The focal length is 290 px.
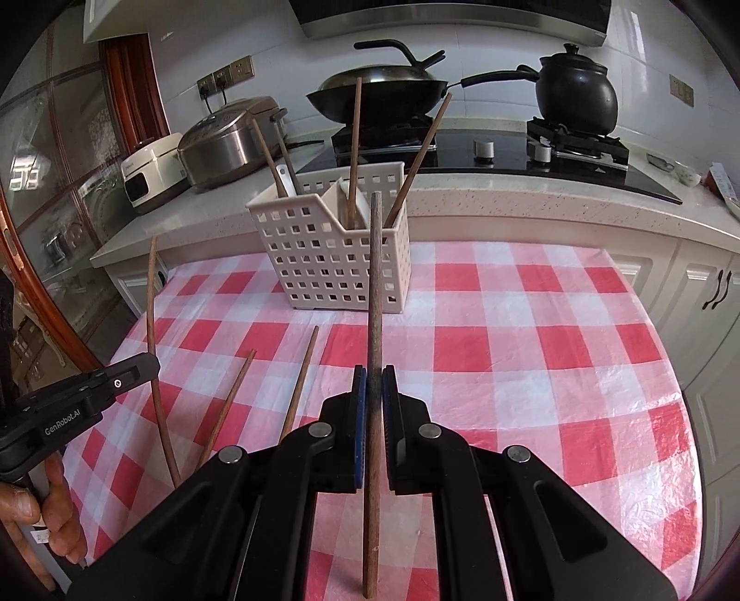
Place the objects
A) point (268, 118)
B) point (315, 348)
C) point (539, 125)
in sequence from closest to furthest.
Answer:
point (315, 348)
point (539, 125)
point (268, 118)

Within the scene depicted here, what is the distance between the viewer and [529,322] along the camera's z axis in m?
0.278

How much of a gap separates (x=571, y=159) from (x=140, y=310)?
128.9 centimetres

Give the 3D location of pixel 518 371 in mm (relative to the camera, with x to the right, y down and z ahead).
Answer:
(138, 61, 238)

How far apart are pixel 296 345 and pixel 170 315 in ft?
0.902

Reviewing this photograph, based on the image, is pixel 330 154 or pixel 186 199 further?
pixel 186 199

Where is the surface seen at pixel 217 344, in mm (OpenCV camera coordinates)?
(-201, 50, 329)

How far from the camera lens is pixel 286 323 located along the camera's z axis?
337 mm

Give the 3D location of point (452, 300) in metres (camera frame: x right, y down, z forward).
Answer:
(0.094, -0.006, 0.323)

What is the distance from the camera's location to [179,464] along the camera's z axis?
0.205 m

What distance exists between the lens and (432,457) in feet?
0.230

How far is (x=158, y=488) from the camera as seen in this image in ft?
0.600

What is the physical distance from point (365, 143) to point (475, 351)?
18.34 inches

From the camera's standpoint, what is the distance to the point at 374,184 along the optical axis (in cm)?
29.5

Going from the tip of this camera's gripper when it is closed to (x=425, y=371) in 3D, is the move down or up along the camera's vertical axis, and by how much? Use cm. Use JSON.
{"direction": "down", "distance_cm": 2.4}

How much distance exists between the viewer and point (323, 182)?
1.002 ft

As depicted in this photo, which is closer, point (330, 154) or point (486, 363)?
point (486, 363)

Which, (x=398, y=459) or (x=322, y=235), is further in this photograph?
(x=322, y=235)

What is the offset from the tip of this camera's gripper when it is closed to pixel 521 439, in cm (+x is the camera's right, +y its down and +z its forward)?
(12.0, 7.2, 6.0)

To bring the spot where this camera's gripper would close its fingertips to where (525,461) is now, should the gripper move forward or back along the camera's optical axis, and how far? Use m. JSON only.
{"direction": "back", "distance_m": 0.070}

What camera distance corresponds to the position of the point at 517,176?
1.180 ft

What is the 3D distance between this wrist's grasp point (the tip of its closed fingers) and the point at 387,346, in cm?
16.1

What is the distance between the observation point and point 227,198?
1.664ft

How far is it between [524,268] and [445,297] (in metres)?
0.128

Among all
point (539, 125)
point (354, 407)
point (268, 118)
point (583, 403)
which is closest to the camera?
point (354, 407)

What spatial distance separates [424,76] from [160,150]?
83.1 cm

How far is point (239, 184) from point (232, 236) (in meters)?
0.217
